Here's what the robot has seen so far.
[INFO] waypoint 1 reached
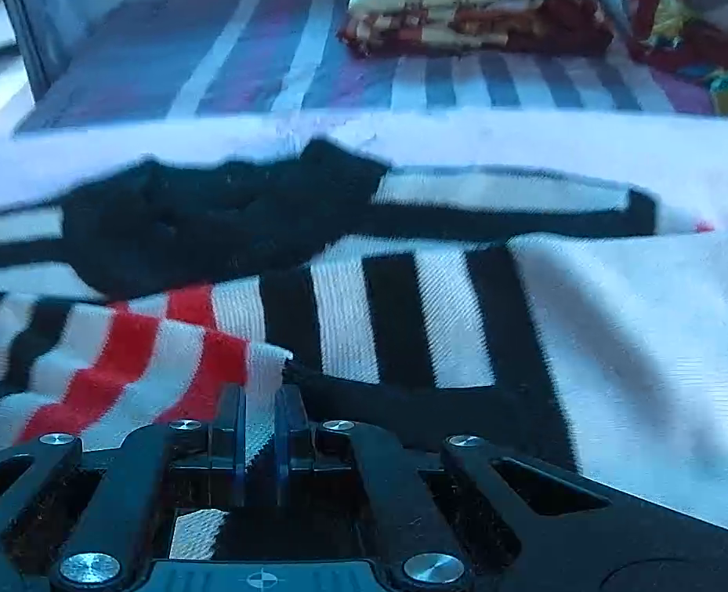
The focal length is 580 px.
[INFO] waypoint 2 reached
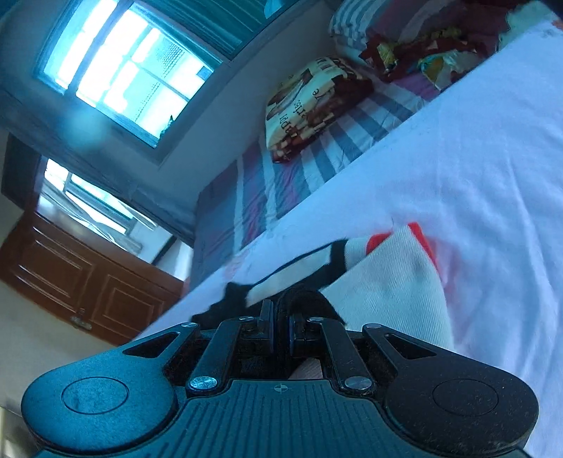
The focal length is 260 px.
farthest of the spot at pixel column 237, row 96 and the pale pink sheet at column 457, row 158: The spot at pixel column 237, row 96
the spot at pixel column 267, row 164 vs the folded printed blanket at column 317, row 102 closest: The folded printed blanket at column 317, row 102
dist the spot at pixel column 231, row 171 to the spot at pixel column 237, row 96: 47 cm
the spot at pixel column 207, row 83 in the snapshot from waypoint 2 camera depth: 130 cm
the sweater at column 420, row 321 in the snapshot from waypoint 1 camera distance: 19 cm
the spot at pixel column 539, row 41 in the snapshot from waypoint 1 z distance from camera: 93 cm
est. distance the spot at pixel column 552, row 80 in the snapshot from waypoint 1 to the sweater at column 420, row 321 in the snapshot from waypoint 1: 83 cm
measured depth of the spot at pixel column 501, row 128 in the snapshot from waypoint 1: 29 cm
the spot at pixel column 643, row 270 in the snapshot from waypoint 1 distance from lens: 20 cm
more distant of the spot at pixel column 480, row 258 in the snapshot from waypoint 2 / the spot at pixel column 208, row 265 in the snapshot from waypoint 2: The spot at pixel column 208, row 265 in the snapshot from waypoint 2
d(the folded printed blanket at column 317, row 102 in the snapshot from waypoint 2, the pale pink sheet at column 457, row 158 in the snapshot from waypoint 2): 80 cm
